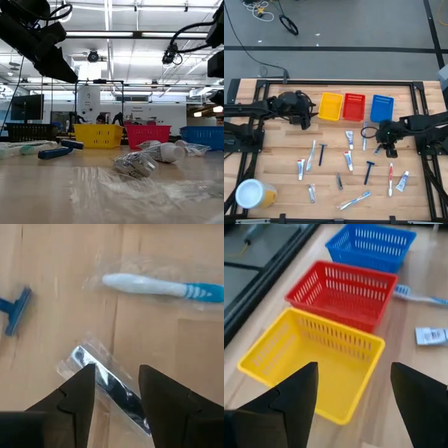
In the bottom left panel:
To center the gripper on the toothbrush at (196, 289), go left or right? -> Right.
how far is the silvery packet at (106, 383) in front of gripper along the direction its pointing -> 3 cm.
Is the gripper going to be short of the toothbrush at (196, 289) even after moving 8 cm in the direction it points? Yes or no? -> No.
Gripper needs to face the silvery packet at (106, 383). What's the shift across and up/down? -> Left 1 cm, down 3 cm.
How far above or below the gripper's pointing line does the toothbrush at (196, 289) sit in the in-hand camera? -> Up 4 cm.
